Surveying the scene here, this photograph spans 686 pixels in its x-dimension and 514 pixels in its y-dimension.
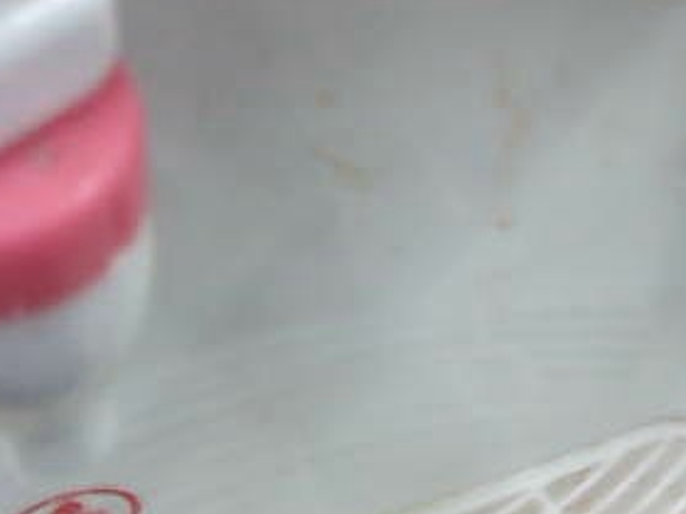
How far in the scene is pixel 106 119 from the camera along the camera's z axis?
3.42 inches

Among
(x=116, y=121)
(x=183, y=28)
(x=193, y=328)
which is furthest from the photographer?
(x=193, y=328)

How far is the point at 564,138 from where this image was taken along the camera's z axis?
185 mm

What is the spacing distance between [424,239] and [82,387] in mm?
98

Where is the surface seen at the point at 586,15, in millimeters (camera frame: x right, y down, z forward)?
(36, -36, 165)

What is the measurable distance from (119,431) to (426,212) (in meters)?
0.07

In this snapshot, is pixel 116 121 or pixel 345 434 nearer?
pixel 116 121

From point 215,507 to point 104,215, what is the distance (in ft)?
0.53

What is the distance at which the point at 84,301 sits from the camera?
91 millimetres

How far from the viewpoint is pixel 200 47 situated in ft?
0.47

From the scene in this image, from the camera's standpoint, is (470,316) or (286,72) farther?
(470,316)

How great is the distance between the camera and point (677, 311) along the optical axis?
0.814 ft

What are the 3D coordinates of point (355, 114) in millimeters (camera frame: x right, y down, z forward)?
(2, -20, 164)

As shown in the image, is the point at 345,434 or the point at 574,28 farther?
the point at 345,434

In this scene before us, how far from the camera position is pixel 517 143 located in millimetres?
182

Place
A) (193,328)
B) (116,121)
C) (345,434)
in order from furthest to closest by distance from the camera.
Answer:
1. (345,434)
2. (193,328)
3. (116,121)

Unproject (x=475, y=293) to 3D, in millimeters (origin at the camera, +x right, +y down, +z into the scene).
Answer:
(25, 7, 212)

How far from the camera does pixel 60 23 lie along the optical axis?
0.08 metres

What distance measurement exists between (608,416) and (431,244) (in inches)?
4.28

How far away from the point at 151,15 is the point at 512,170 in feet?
0.23

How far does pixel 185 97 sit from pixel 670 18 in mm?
76

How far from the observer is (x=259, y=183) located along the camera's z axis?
0.549 feet

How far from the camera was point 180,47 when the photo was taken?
0.471 feet
